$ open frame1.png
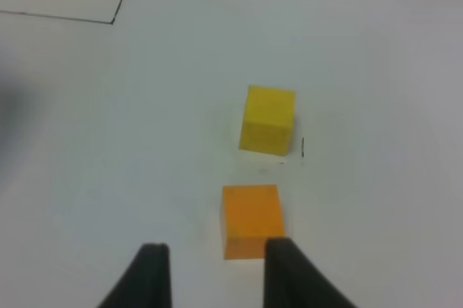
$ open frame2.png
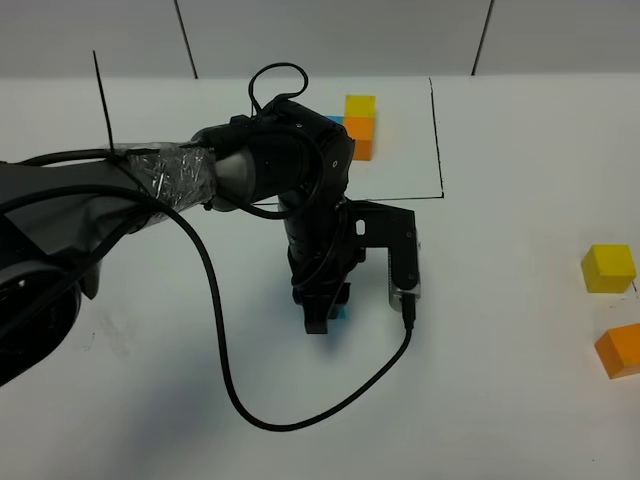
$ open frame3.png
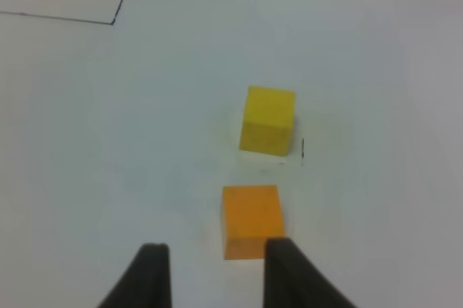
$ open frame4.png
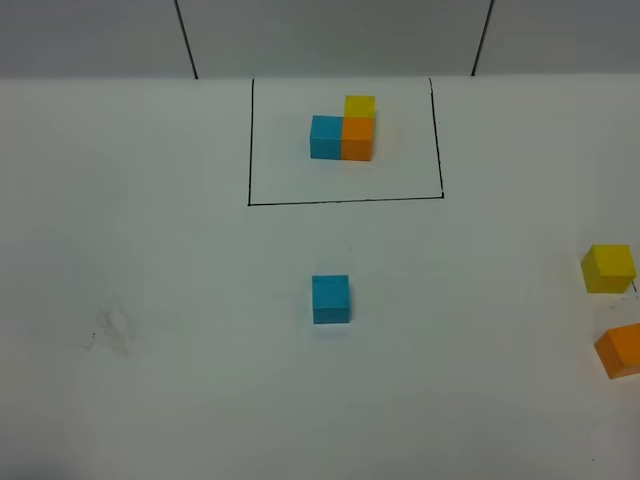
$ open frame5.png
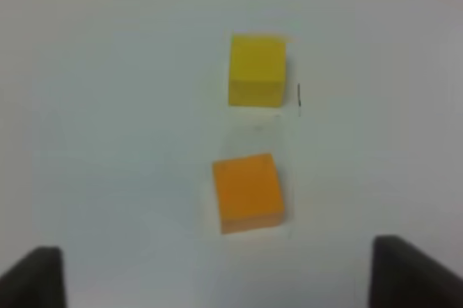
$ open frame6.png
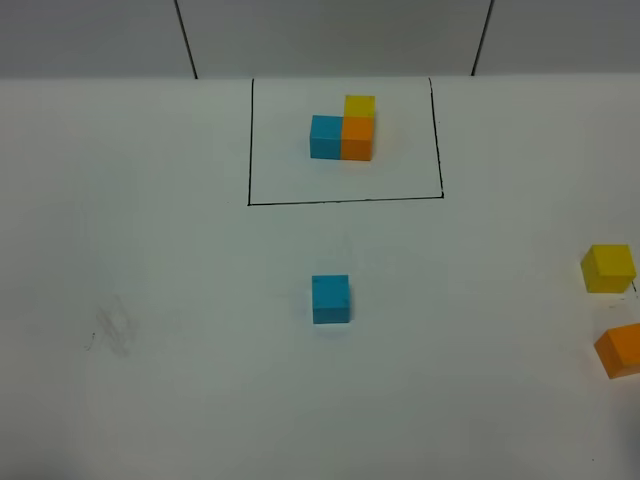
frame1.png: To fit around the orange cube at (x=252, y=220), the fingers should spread 4.2 centimetres.
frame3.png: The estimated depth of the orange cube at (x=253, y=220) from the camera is 36.0 centimetres.
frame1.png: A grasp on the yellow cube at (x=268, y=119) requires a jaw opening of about 4.1 centimetres.
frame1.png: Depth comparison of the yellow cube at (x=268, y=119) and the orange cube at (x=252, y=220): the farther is the yellow cube.
